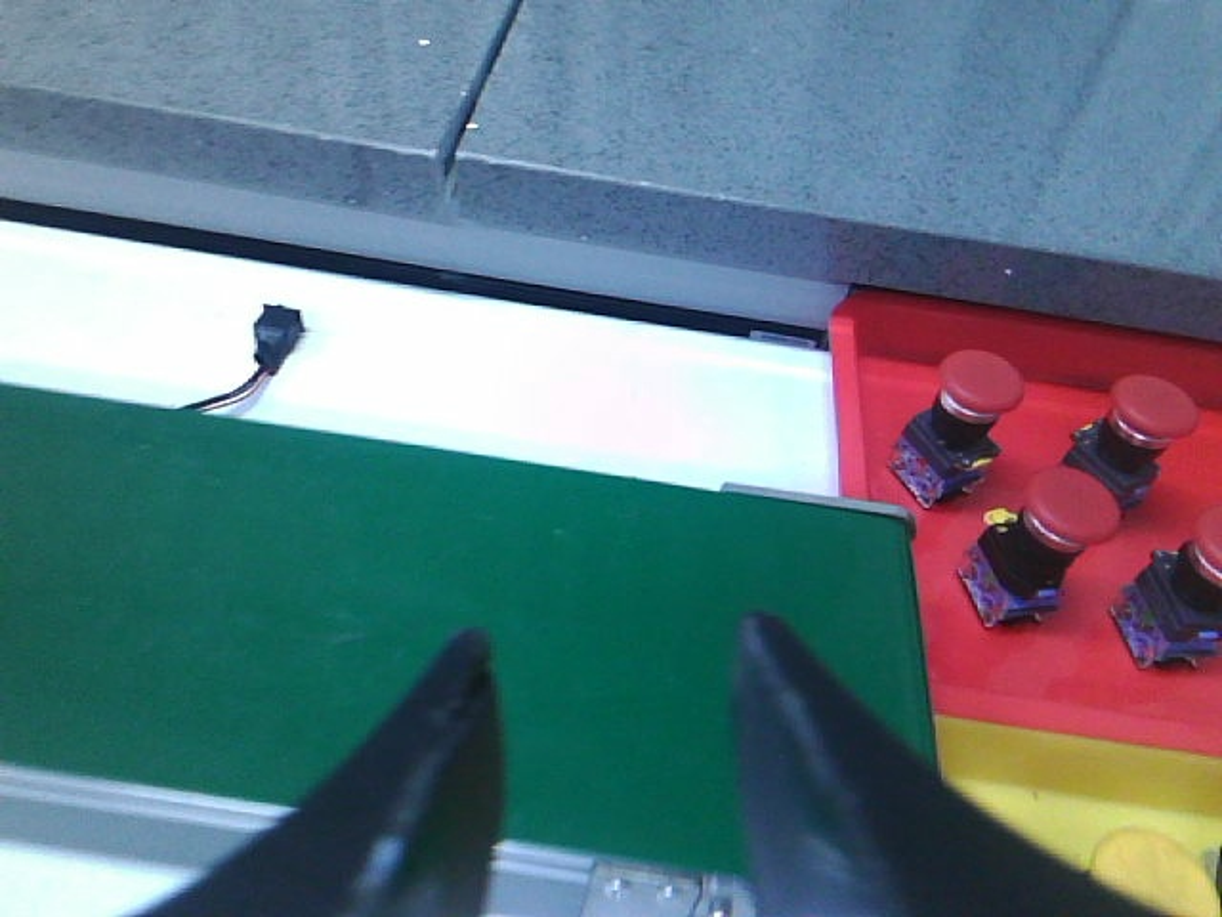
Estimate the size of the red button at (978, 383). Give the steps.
Actual size ≈ 3.5 cm
Opposite edges: (942, 383), (1022, 383)
Size in pixels = 1022 - 942 = 80 px
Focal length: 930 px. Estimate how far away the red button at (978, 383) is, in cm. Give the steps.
Distance from the camera = focal length · actual size / size in pixels = 930 · 3.5 / 80 = 40.7 cm
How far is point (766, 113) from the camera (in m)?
0.532
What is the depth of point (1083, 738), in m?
0.361
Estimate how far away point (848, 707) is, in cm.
9.0
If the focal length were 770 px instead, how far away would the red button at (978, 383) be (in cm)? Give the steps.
Distance from the camera = focal length · actual size / size in pixels = 770 · 3.5 / 80 = 33.7 cm
